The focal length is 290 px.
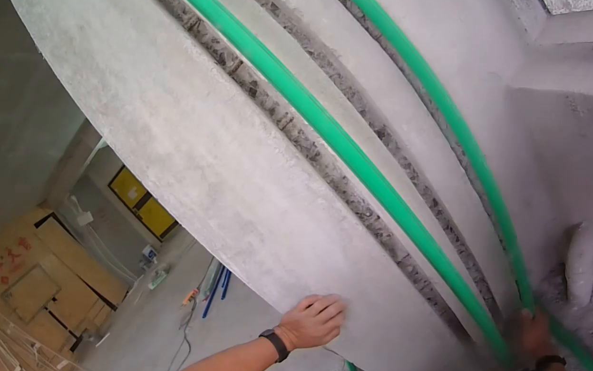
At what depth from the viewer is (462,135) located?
373mm

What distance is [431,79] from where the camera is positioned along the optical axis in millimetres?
354

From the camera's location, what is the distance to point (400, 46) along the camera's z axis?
344 mm

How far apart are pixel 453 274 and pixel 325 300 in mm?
220

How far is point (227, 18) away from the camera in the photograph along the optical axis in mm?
272

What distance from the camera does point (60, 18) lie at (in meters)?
0.33

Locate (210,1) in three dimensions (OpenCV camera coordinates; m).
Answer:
(-0.092, -0.201, 0.266)

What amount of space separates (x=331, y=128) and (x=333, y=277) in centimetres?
28.8

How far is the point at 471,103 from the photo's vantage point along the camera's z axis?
0.40 meters

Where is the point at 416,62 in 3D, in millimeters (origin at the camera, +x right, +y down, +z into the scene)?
(167, -162, 349)

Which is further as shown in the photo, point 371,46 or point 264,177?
point 264,177

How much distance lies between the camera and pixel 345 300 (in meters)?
0.51

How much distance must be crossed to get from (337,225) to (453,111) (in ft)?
0.81

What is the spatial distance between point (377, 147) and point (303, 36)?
0.643 ft

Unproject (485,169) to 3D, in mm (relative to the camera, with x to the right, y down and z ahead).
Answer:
(293, -18, 385)

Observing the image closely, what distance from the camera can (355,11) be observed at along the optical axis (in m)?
0.38

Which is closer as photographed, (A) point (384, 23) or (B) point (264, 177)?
(A) point (384, 23)

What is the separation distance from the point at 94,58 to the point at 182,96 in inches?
7.08

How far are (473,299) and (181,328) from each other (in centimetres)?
218.2

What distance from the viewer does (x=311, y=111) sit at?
1.002ft
